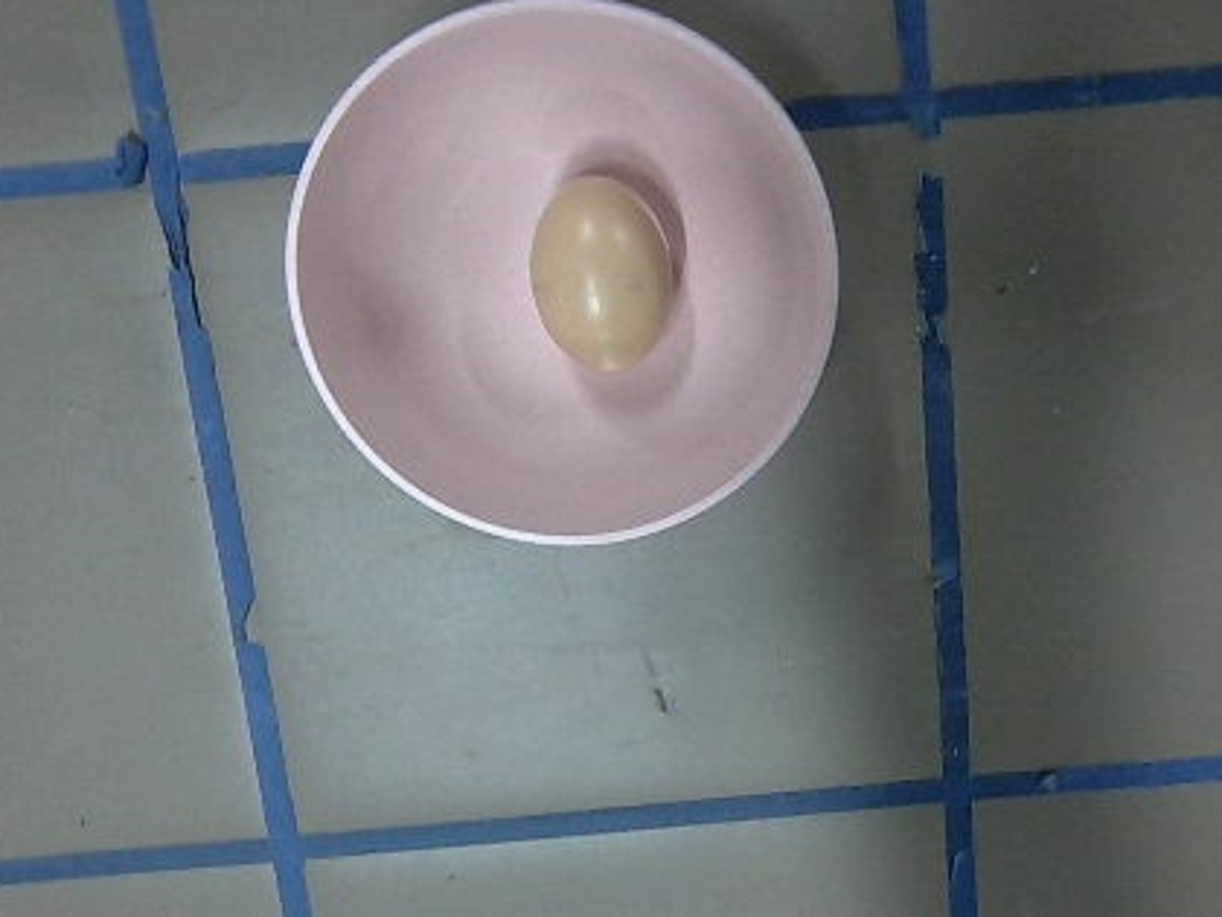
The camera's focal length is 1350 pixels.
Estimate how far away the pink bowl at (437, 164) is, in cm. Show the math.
Actual size ≈ 14.8 cm
Edge pixels: (289, 270), (836, 270)
Size in the image = 836 − 289 = 547 px
Distance = focal length × actual size / size in the image = 1350 × 14.8 / 547 = 36.5 cm
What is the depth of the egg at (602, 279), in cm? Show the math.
Actual size ≈ 5.7 cm
Edge pixels: (602, 176), (602, 371)
Size in the image = 371 − 176 = 195 px
Distance = focal length × actual size / size in the image = 1350 × 5.7 / 195 = 39.5 cm
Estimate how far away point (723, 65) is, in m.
0.347
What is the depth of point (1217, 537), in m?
0.465
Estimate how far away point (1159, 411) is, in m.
0.453
